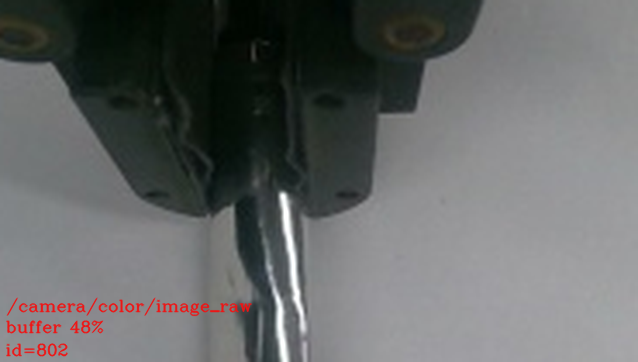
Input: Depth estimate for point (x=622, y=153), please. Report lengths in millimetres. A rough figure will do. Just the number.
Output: 113
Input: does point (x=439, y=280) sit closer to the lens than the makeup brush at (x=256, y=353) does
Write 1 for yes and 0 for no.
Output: 0
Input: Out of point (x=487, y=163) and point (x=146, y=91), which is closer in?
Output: point (x=146, y=91)
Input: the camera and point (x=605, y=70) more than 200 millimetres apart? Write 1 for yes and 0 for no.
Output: 0
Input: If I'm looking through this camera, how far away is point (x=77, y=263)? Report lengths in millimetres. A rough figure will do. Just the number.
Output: 111
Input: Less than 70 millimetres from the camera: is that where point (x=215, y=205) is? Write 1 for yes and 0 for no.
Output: 0
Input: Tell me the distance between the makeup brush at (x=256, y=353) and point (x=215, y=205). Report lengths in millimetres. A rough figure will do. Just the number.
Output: 19
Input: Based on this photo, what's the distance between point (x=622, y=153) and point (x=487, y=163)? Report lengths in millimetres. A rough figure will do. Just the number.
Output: 20
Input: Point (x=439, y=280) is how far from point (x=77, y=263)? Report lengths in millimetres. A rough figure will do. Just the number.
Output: 54
